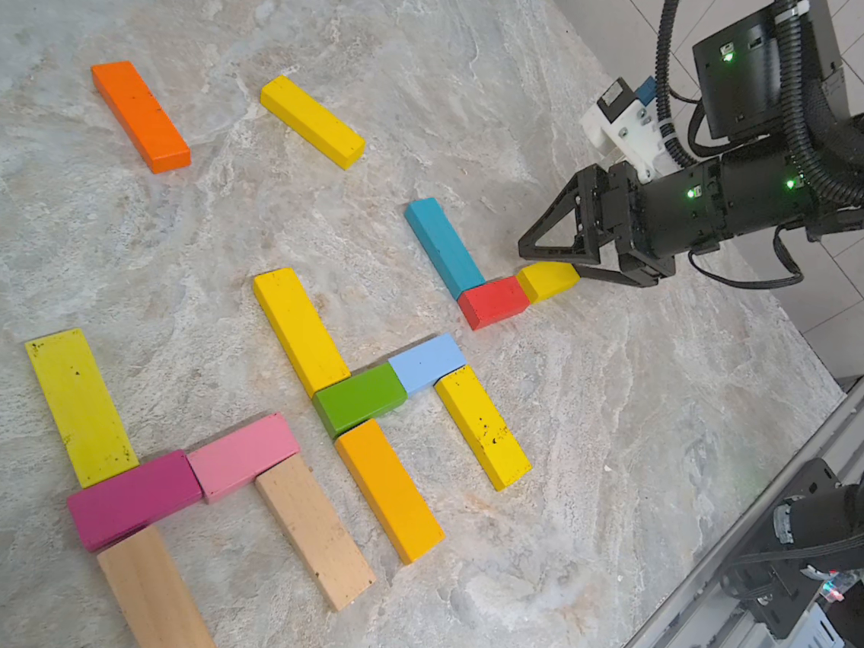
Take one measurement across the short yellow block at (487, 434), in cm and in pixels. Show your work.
Actual span ≈ 8.9 cm
Edges: (450, 374), (516, 480)
Span in pixels = √((516 − 450)² + (480 − 374)²) = 125 px
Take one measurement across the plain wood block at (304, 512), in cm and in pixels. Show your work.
Actual span ≈ 8.8 cm
Edges: (275, 466), (357, 596)
Span in pixels = √((357 − 275)² + (596 − 466)²) = 154 px
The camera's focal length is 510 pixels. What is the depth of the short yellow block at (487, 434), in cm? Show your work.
Depth = focal length × actual span / span in pixels = 510 × 8.9 / 125 = 36.3 cm
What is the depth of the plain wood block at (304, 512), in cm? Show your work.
Depth = focal length × actual span / span in pixels = 510 × 8.8 / 154 = 29.1 cm
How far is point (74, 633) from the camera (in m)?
0.251
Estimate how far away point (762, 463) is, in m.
0.501
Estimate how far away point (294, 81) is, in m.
0.465
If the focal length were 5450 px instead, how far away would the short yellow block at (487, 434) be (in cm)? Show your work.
Depth = focal length × actual span / span in pixels = 5450 × 8.9 / 125 = 388.0 cm
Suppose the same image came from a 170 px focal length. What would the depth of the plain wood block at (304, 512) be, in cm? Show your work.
Depth = focal length × actual span / span in pixels = 170 × 8.8 / 154 = 9.7 cm
